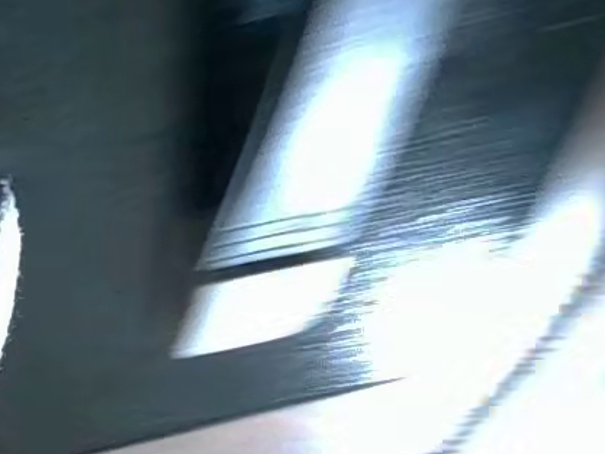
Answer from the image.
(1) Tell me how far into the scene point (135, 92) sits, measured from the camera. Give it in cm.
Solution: 32.7
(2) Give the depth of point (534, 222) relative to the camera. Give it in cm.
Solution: 49.8
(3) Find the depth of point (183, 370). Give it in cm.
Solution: 43.9
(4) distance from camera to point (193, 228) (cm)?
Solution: 38.2
